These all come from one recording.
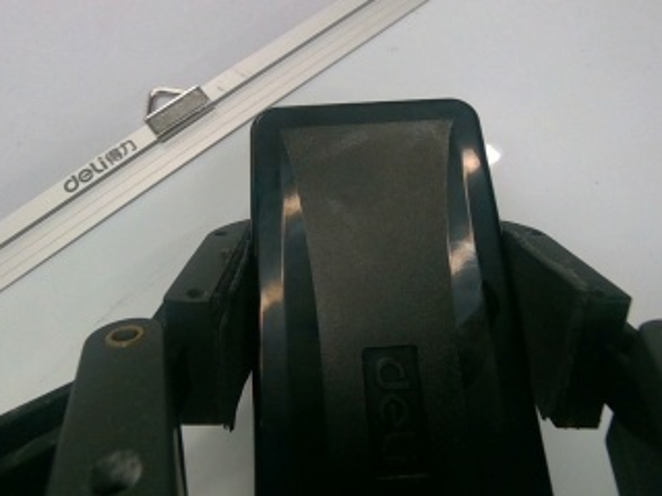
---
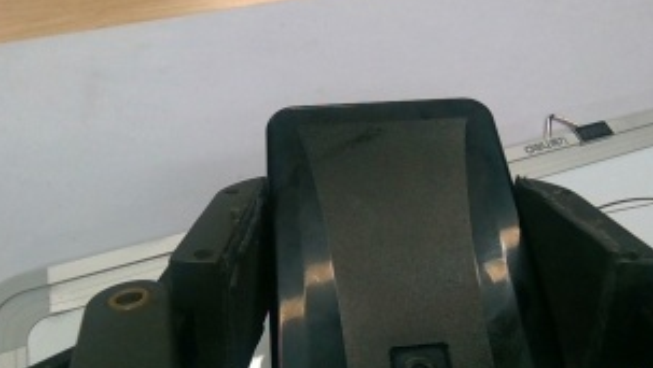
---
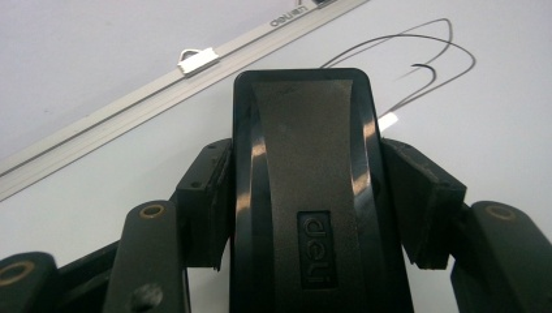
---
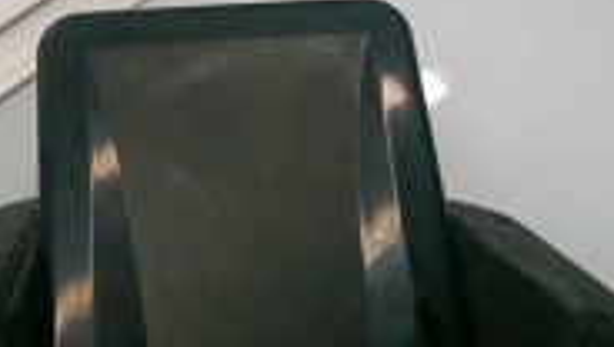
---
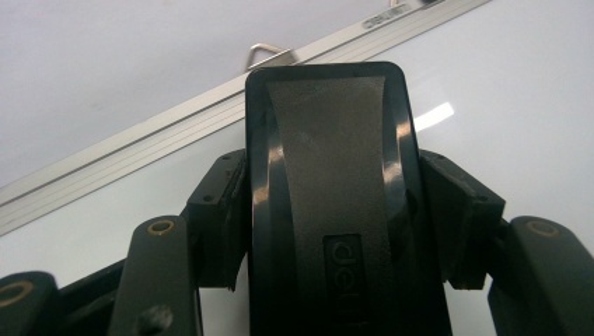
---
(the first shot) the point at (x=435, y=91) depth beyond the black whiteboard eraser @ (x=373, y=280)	0.058 m
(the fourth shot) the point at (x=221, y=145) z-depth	0.081 m
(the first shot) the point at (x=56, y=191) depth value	0.119 m
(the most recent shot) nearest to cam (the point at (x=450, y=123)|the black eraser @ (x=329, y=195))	the black eraser @ (x=329, y=195)
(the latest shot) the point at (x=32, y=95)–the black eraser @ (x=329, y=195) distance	0.148 m
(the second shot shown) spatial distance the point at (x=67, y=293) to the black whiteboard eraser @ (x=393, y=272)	0.127 m
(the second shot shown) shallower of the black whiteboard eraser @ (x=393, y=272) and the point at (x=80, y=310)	the black whiteboard eraser @ (x=393, y=272)
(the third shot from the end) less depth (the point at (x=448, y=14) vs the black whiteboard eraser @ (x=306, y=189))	the black whiteboard eraser @ (x=306, y=189)
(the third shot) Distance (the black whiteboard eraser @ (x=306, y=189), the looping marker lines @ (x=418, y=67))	0.106 m
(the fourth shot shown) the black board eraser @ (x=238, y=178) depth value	0.079 m
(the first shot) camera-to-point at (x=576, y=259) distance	0.072 m
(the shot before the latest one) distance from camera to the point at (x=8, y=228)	0.079 m
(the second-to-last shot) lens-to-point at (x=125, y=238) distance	0.073 m
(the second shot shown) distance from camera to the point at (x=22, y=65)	0.226 m
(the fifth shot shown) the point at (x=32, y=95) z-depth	0.137 m
